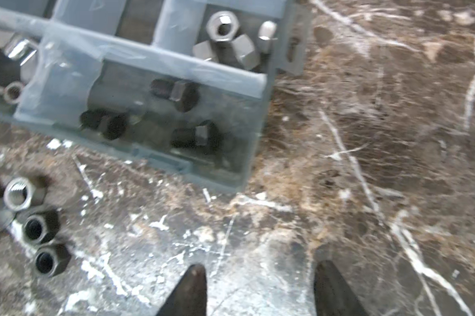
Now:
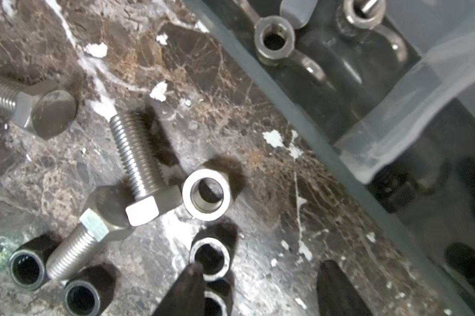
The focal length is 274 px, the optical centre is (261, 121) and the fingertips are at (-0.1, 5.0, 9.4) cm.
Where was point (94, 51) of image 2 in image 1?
out of view
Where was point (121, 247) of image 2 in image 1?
out of view
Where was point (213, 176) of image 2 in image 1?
[17, 180]
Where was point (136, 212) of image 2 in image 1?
out of view
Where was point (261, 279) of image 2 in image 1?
[80, 228]
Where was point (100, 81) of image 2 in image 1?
out of view
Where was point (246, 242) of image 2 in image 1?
[63, 211]
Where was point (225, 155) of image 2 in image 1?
[32, 170]
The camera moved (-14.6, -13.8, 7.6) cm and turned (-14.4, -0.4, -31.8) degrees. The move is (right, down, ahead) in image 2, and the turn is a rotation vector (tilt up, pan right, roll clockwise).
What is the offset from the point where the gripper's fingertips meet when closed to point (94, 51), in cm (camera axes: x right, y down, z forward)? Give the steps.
Same point in image 1: out of view, so can't triangulate
Depth ≈ 14.3 cm
Right of the camera ≈ -8.7 cm
Down from the camera ≈ -3.4 cm
From the fingertips = (right, down, depth) - fingertips = (-8.7, -3.4, 14.3) - (-0.1, 5.0, 9.4) = (-8.6, -8.4, 4.9) cm
Would the fingertips close on that exact spot? no
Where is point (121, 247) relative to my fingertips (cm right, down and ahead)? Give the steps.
Same point in image 1: out of view, so can't triangulate
Depth ≈ 14.7 cm
Right of the camera ≈ -7.5 cm
Down from the camera ≈ 6.4 cm
From the fingertips = (right, down, depth) - fingertips = (-7.5, 6.4, 14.7) - (-0.1, 5.0, 9.4) = (-7.4, 1.4, 5.3) cm
Would the fingertips close on that exact spot? no
